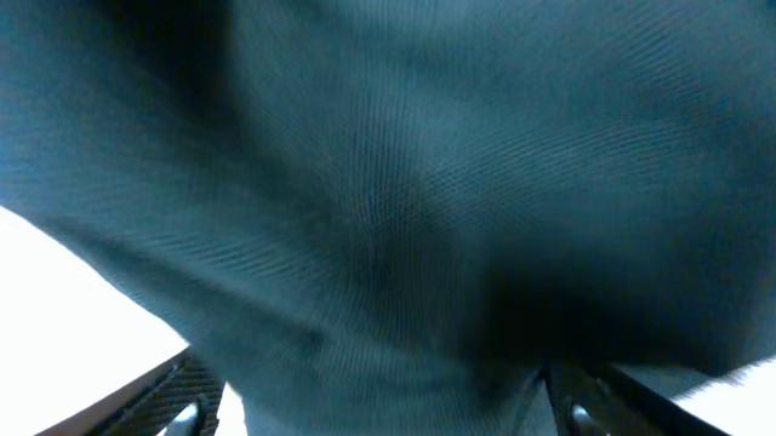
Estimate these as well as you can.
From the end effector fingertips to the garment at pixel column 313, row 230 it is 0.036 m.
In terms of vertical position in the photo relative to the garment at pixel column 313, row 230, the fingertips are further down.
